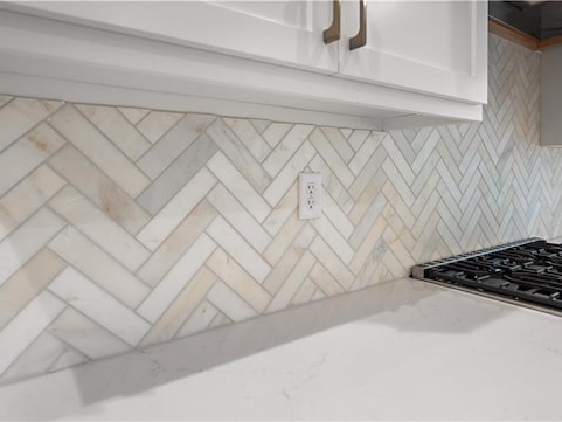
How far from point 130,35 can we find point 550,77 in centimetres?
201

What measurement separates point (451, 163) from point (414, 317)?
28.5 inches

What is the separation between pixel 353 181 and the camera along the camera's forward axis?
3.58 feet

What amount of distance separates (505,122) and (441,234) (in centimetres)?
66

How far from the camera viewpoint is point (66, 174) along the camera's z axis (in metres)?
0.68

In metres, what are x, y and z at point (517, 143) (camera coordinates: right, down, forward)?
(1.06, -0.30, 1.69)

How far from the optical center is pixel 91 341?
0.71 m

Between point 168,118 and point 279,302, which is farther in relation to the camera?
point 279,302

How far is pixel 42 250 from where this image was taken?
0.66 m

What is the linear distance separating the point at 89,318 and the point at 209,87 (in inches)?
18.4

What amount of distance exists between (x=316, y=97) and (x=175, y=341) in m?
0.55

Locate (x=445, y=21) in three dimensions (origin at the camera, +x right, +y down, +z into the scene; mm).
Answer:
(338, -387, 778)

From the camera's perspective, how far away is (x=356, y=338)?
31.1 inches

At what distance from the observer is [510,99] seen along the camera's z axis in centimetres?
164

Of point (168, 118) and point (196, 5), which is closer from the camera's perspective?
point (196, 5)

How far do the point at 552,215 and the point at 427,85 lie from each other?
1.67m

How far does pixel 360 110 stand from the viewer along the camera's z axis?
953 mm

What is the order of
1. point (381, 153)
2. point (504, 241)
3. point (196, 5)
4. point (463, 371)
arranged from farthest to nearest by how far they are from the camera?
point (504, 241)
point (381, 153)
point (463, 371)
point (196, 5)

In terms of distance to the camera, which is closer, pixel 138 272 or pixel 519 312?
pixel 138 272

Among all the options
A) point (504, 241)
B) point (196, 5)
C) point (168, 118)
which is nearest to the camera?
point (196, 5)

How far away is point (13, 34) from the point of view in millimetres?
398

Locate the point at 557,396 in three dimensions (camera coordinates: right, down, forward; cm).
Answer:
(42, 28, 57)

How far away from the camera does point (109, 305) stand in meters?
0.72
